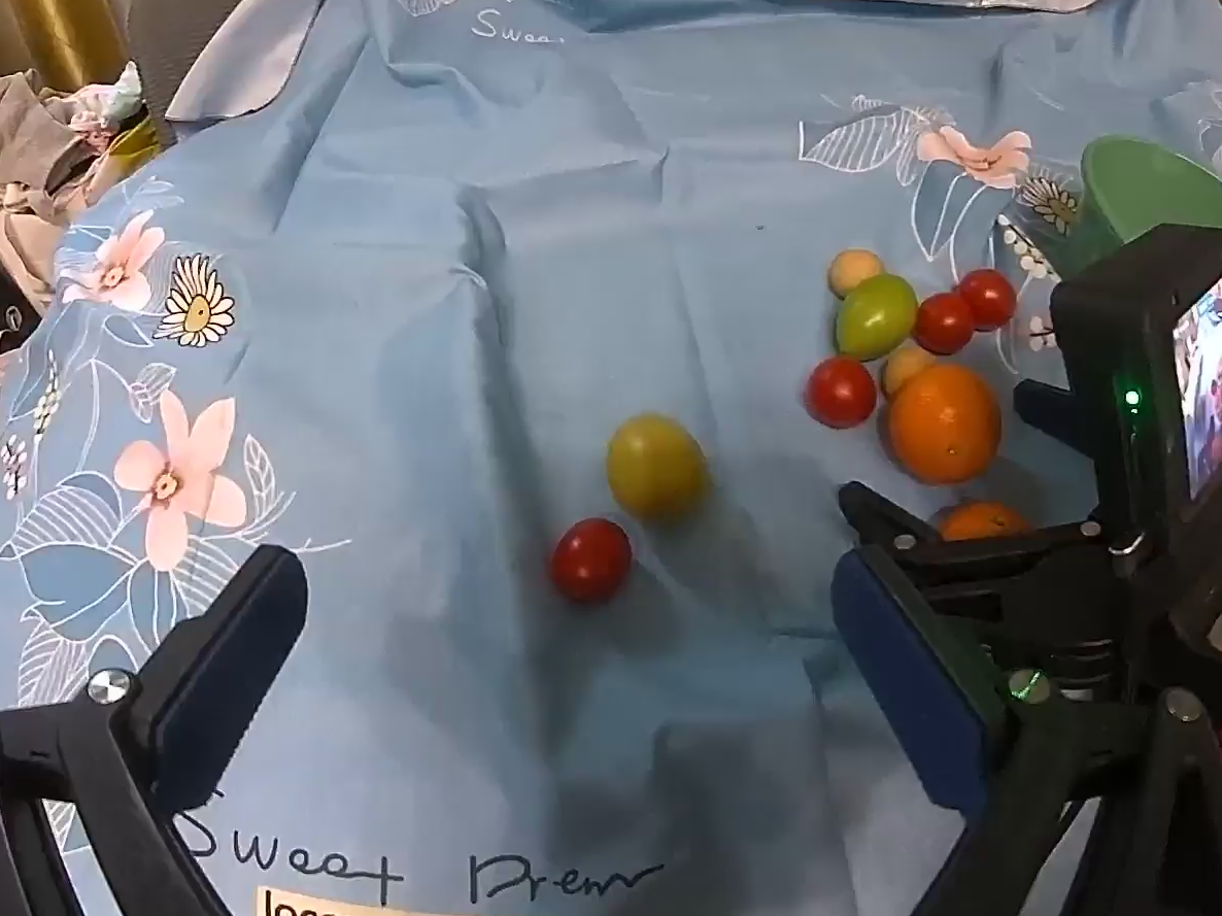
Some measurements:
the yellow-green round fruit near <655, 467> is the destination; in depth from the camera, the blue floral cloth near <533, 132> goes closer
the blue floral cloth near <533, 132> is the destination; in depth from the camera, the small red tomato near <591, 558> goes farther
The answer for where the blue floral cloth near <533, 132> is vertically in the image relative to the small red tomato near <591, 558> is up.
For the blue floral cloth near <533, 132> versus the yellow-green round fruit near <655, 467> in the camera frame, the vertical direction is up.
